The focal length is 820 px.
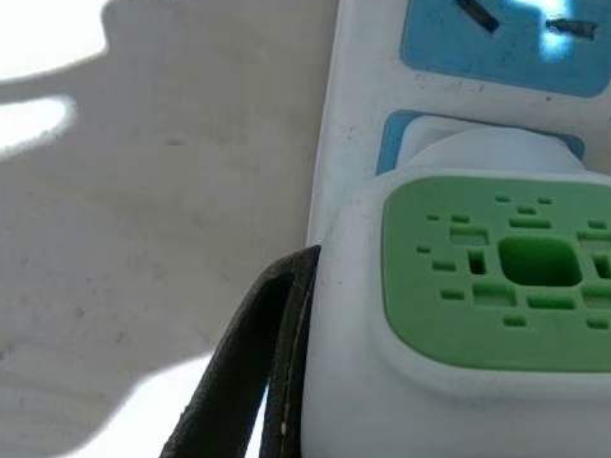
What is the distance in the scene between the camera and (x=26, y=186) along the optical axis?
0.18 meters

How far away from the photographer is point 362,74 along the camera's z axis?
6.06 inches

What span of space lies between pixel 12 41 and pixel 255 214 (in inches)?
2.18

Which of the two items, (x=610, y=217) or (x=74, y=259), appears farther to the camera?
(x=74, y=259)

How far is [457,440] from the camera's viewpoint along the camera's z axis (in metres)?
0.07

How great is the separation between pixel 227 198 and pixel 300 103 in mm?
28

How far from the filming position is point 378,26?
14.9 centimetres

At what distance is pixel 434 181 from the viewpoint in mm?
101

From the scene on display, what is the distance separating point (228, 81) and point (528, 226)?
88 millimetres

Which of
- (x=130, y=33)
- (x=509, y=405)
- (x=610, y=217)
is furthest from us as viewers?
(x=130, y=33)

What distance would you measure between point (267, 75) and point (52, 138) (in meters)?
0.04

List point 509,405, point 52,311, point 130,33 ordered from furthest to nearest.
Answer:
point 52,311
point 130,33
point 509,405

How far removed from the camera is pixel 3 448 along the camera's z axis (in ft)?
0.75

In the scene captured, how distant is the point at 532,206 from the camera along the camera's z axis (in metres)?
0.10

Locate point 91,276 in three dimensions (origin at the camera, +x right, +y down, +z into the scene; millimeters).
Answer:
(-47, 11, 194)

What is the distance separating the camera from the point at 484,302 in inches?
3.38

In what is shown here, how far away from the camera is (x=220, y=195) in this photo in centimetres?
18.2

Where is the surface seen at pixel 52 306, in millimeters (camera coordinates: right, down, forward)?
(-57, 18, 199)

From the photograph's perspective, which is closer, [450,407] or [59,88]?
[450,407]

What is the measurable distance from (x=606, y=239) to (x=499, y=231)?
1.3cm

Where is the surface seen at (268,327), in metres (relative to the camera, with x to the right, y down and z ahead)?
(-0.004, 0.012, 0.105)

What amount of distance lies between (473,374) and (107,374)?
0.486ft

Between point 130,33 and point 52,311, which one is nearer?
point 130,33
